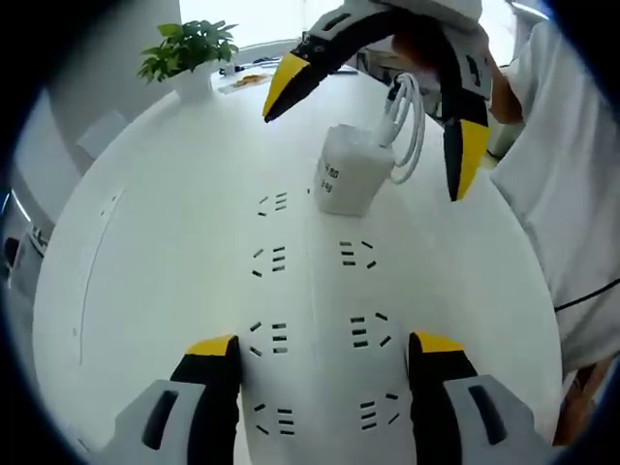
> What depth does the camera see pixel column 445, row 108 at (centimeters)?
9cm
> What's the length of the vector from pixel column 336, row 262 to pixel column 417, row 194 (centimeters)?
13cm
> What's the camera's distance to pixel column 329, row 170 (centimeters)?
10cm
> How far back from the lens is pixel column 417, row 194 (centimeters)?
18cm
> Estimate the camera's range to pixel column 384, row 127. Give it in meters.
0.09m
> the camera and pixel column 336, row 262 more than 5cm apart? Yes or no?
yes
